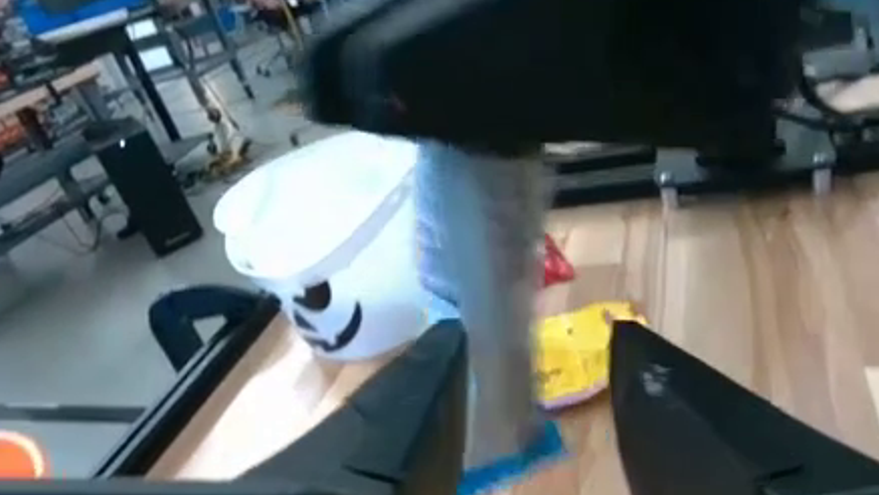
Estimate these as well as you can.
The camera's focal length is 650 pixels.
- Gripper pointing at the slim blue-and-white bar at (487, 276) with under 3 cm of offset from its axis?
- yes
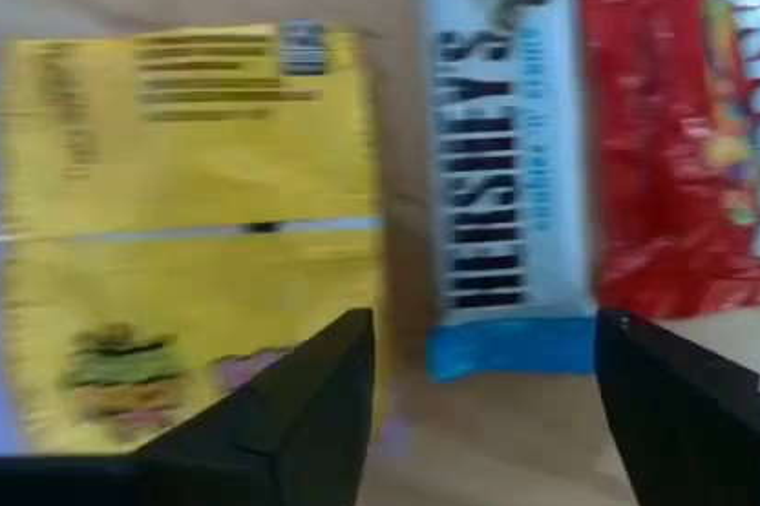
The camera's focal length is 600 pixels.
- Gripper pointing at the blue-and-white bar with under 1 cm of offset from its axis?
- no
